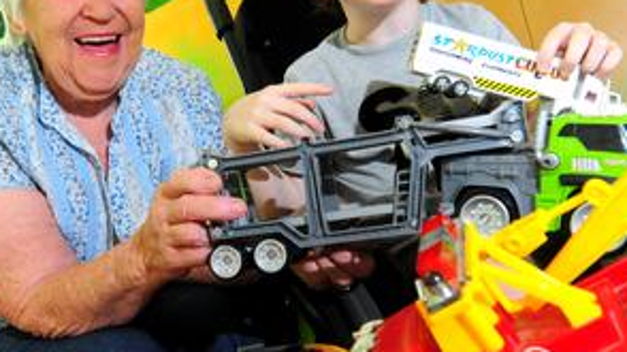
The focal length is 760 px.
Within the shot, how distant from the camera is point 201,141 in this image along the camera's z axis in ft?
4.27

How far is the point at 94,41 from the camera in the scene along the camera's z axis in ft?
3.93

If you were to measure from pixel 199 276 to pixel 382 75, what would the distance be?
0.44 metres

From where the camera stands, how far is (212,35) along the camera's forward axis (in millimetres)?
2697

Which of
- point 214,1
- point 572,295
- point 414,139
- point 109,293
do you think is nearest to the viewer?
point 572,295

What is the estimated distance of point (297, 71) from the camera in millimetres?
1344

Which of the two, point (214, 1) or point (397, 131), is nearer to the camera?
point (397, 131)

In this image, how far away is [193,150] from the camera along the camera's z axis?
1269mm

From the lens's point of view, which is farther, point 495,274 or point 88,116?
point 88,116

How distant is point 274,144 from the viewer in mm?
980

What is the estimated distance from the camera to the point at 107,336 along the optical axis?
3.10ft

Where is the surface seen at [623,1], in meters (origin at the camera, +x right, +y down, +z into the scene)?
(0.89, -0.51, 2.24)

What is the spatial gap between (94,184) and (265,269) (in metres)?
0.46

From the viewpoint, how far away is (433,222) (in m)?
0.64

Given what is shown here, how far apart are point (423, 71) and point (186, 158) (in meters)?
0.57

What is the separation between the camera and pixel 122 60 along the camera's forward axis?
1.23m

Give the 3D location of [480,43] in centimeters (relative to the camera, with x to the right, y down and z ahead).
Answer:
(17, -14, 79)

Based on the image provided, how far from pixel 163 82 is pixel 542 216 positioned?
87 cm

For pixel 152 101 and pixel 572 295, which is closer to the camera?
pixel 572 295

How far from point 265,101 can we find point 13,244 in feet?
1.32

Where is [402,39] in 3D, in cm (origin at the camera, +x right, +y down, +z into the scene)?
(14, -23, 125)

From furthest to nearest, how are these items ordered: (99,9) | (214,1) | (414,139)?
(214,1), (99,9), (414,139)

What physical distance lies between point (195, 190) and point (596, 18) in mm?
1797
